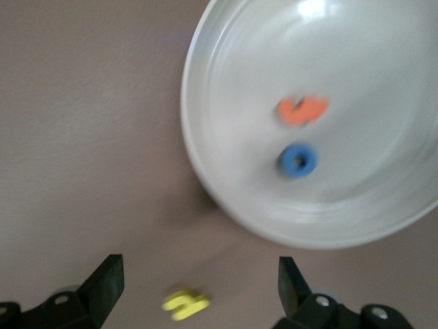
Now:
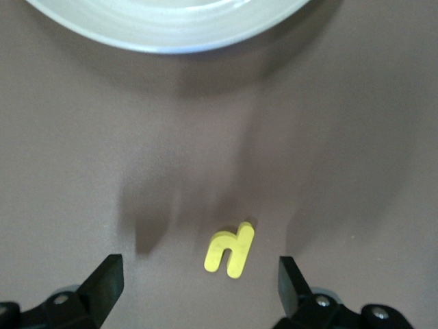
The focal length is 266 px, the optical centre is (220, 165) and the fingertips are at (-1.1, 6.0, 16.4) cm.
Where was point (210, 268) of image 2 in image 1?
[165, 308]
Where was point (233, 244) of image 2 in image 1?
[190, 303]
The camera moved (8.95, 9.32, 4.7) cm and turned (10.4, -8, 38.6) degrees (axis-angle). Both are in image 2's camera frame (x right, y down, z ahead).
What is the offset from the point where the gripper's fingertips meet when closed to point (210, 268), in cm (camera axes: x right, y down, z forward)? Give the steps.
In image 1: (165, 308)
Lens distortion: small
Without the rotation = (165, 308) rotated by (-10.4, 8, -38.6) degrees = (327, 367)
Disparity in x = 327 - 210 = 117 px
Pixels from centre = 327 - 220 = 107 px
Depth = (focal length * move right - pixels from centre * move ahead) / disparity = (266 * 8.95 - 107 * 4.7) / 117 = (2380.7 - 502.9) / 117 = 1877.8 / 117 = 16.0 cm
Right of the camera = (x - centre x) * depth / focal length = (210 - 220) * 16.0 / 266 = -0.6 cm
Down from the camera = (y - centre y) * depth / focal length = (268 - 165) * 16.0 / 266 = 6.2 cm
From the fingertips = (right, down, depth) - fingertips = (-0.6, 6.2, 16.0) - (-1.1, 6.0, 16.4) = (0.5, 0.2, -0.4) cm
If I closed now, would that point be between the fingertips? yes
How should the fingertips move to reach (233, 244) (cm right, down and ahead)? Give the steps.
In image 1: (190, 303)
Lens distortion: small
Without the rotation = (190, 303) rotated by (-10.4, 8, -38.6) degrees = (346, 345)
Disparity in x = 346 - 233 = 113 px
Pixels from centre = 346 - 220 = 126 px
Depth = (focal length * move right - pixels from centre * move ahead) / disparity = (266 * 8.95 - 126 * 4.7) / 113 = (2380.7 - 592.2) / 113 = 1788.5 / 113 = 15.8 cm
Right of the camera = (x - centre x) * depth / focal length = (233 - 220) * 15.8 / 266 = 0.8 cm
Down from the camera = (y - centre y) * depth / focal length = (244 - 165) * 15.8 / 266 = 4.7 cm
From the fingertips = (right, down, depth) - fingertips = (0.8, 4.7, 15.8) - (-1.1, 6.0, 16.4) = (1.9, -1.3, -0.6) cm
If I closed now, would that point be between the fingertips? maybe
